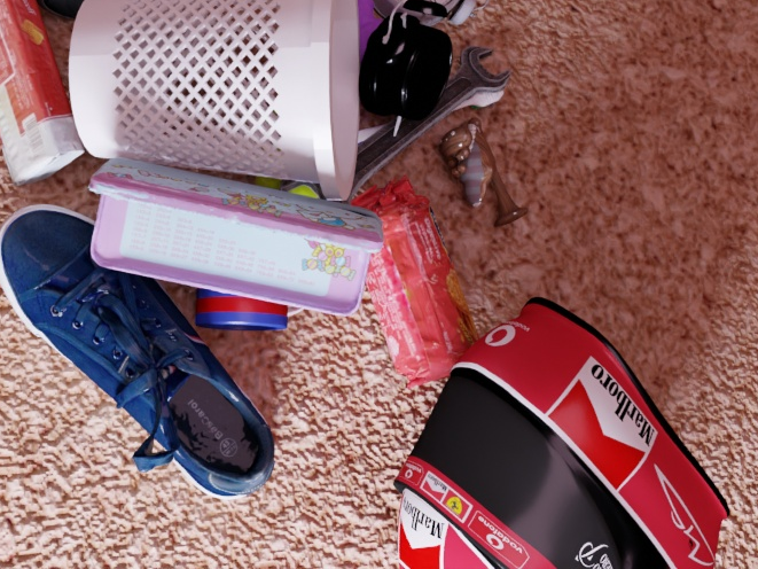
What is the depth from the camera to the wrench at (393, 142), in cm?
91.7
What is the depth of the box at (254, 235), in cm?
76.9
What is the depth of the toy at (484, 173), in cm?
94.2
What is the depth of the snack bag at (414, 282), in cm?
88.6
